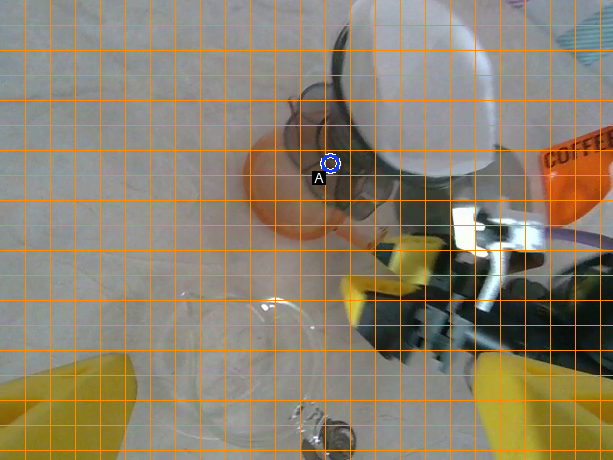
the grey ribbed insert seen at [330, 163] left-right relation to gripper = right
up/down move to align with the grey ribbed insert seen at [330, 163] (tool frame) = up: 0.2 cm
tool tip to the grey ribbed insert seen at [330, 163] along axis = 18.0 cm
